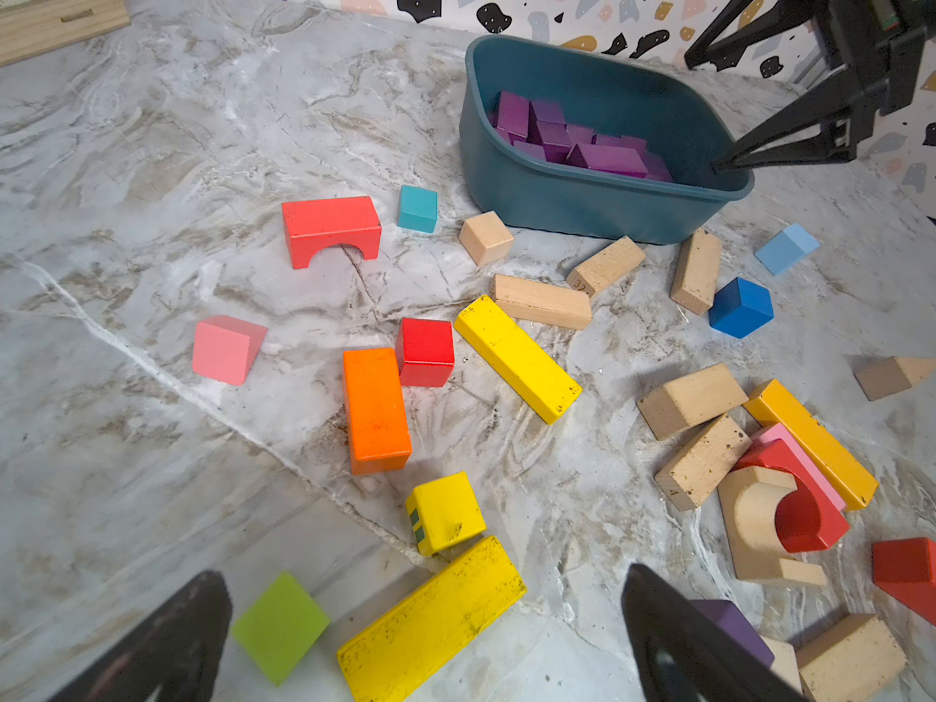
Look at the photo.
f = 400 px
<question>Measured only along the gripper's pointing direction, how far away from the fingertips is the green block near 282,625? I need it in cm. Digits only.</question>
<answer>4.0</answer>
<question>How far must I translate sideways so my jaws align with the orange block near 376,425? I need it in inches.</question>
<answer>1.0 left</answer>
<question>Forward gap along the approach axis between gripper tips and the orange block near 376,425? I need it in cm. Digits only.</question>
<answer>9.8</answer>
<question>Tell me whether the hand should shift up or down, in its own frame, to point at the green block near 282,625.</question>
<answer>down</answer>
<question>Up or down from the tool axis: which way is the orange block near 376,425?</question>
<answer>down</answer>
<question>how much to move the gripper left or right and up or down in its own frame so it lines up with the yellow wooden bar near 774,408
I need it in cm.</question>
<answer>24.9 right / 6.7 down</answer>
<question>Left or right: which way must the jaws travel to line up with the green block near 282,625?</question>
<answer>left</answer>
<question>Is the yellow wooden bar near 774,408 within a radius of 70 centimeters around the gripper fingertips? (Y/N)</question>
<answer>Y.</answer>
